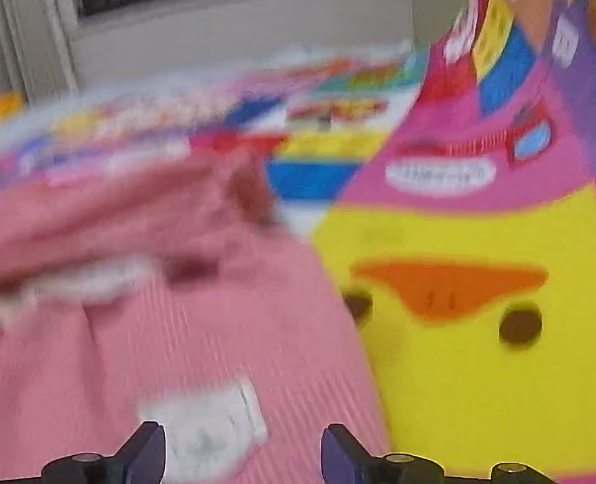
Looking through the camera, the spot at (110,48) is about 88.3 inches away.
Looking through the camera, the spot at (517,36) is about 18.6 inches away.
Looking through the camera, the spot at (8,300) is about 10.5 inches away.
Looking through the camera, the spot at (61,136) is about 32.2 inches away.
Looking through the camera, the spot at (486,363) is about 8.1 inches away.
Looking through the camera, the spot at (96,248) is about 11.2 inches away.
